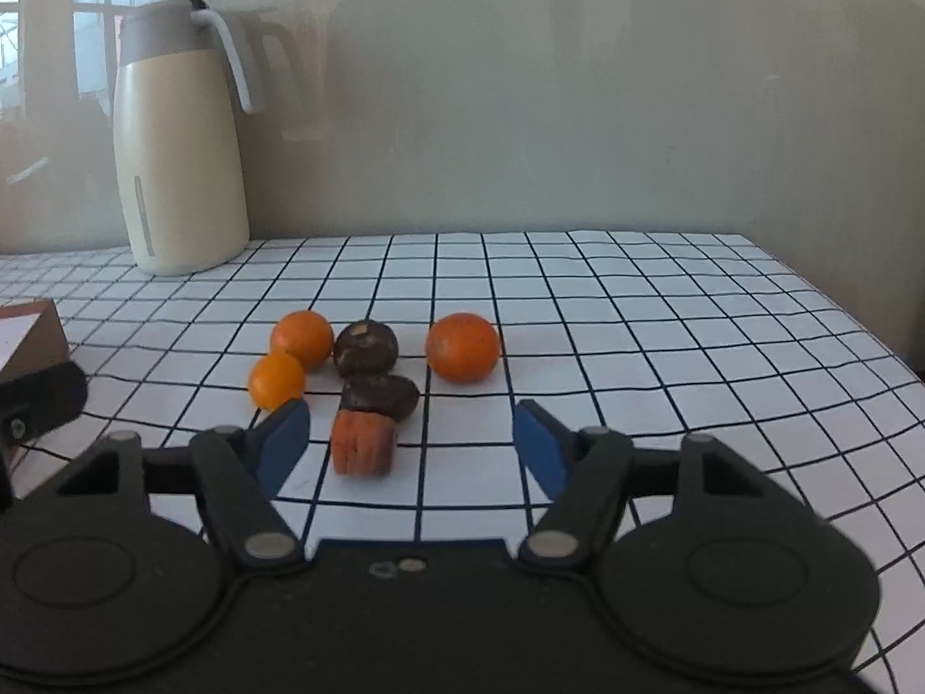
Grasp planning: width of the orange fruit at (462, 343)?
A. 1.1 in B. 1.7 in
B. 1.7 in
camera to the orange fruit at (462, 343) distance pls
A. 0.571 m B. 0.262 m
B. 0.262 m
